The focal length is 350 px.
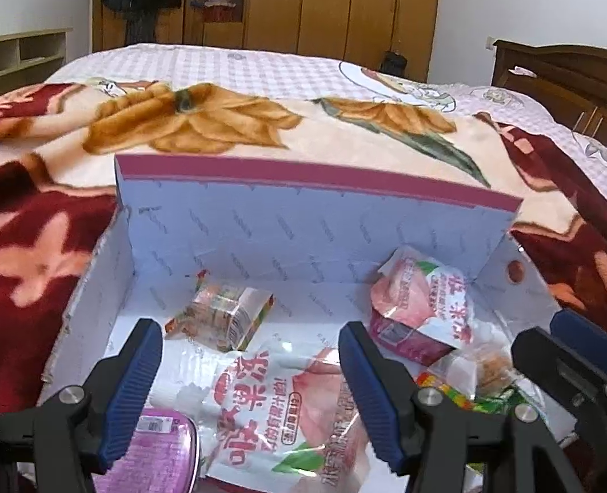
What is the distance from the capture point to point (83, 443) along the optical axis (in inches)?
2.19

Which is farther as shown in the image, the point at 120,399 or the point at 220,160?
the point at 220,160

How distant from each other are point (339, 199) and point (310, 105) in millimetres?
483

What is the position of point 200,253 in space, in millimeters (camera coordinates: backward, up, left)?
(-222, -5, 67)

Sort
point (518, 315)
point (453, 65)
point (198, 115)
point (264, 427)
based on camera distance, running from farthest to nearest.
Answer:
point (453, 65) → point (198, 115) → point (518, 315) → point (264, 427)

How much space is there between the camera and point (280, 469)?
11.3 centimetres

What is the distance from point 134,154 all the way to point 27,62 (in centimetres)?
169.7

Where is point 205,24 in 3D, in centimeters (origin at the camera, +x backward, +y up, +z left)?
(-240.4, 185.3, 74.8)

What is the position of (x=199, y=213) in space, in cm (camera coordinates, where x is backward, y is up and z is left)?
(-20.2, 2.0, 6.2)

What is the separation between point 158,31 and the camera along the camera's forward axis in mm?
2510

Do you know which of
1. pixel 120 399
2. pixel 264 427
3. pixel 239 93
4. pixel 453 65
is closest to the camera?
pixel 120 399

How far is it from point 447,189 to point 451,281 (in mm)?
61

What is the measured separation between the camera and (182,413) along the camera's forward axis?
13.3cm

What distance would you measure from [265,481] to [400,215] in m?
0.172

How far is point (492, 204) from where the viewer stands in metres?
0.222

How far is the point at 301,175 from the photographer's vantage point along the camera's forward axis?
0.643 feet

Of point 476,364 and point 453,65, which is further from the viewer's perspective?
point 453,65

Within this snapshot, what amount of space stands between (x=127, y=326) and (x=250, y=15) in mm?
2719

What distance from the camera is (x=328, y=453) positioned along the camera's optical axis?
12.0 centimetres

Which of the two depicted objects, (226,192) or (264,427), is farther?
(226,192)

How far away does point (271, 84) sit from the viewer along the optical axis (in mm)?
723

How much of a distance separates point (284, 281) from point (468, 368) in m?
0.137

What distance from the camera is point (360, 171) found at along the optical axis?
200 millimetres
